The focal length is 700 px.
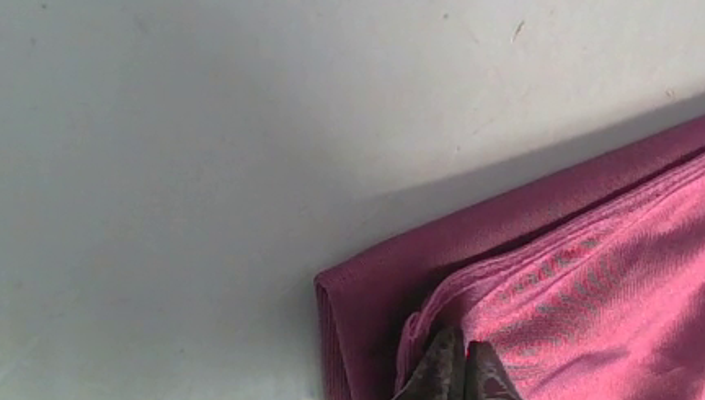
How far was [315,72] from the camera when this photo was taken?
109mm

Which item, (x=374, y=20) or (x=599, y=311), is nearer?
(x=374, y=20)

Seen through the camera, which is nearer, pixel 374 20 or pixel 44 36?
pixel 44 36

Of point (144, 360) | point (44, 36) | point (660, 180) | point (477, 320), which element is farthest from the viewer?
point (660, 180)

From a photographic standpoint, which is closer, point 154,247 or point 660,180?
point 154,247

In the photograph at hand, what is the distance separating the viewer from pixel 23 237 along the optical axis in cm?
9.5

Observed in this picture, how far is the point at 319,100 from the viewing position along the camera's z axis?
0.111 meters

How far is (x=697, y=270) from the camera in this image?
0.199 meters

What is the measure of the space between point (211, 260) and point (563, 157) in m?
0.079

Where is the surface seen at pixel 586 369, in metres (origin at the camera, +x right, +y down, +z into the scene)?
(0.065, 0.047, 0.184)

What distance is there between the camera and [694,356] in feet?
0.716

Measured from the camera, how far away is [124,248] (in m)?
0.103

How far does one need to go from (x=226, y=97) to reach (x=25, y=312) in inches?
1.52

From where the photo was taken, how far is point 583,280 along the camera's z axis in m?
0.165

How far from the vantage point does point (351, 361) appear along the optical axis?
13.0 cm

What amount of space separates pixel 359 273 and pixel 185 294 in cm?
3.0

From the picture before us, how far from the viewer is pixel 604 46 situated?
14.3cm

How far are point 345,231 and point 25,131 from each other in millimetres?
50

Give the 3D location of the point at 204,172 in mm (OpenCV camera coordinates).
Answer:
(-20, -4, 105)

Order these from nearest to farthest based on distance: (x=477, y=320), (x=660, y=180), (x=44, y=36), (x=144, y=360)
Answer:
1. (x=44, y=36)
2. (x=144, y=360)
3. (x=477, y=320)
4. (x=660, y=180)

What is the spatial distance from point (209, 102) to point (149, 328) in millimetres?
35

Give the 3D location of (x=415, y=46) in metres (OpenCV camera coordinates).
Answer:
(0.011, -0.025, 0.117)
